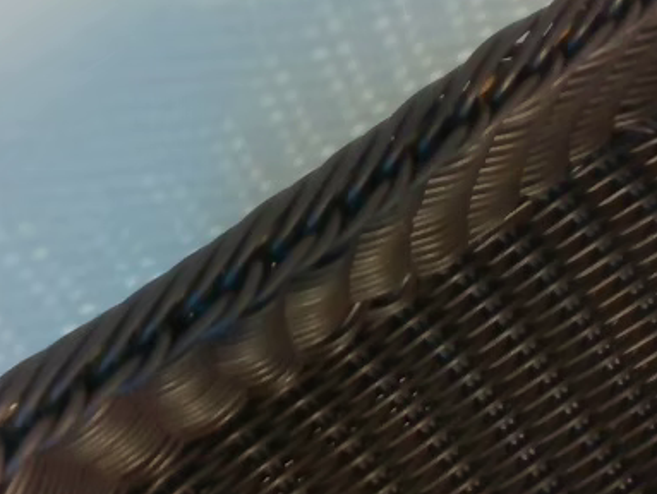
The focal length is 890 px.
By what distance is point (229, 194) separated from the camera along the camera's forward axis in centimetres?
26.4

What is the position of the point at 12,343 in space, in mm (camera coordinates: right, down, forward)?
(-90, 28, 257)

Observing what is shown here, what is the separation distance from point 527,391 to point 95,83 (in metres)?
0.156

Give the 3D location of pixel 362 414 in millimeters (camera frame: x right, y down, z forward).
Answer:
(10, 48, 253)

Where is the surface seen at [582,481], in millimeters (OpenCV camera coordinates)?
(76, 70, 261)

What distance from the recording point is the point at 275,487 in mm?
248

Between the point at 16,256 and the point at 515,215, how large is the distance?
0.478 feet

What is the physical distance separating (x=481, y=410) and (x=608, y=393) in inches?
1.57

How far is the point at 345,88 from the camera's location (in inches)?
10.59

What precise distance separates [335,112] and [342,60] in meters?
0.016

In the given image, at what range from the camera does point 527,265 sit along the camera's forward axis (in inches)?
10.29

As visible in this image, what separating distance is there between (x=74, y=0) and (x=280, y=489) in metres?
0.150

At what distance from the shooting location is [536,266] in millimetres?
262

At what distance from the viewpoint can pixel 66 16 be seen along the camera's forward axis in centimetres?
26.0

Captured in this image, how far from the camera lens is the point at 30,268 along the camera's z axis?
259 mm

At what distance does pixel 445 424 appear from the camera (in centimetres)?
25.6

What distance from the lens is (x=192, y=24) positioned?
0.875ft

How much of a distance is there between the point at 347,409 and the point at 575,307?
75 millimetres
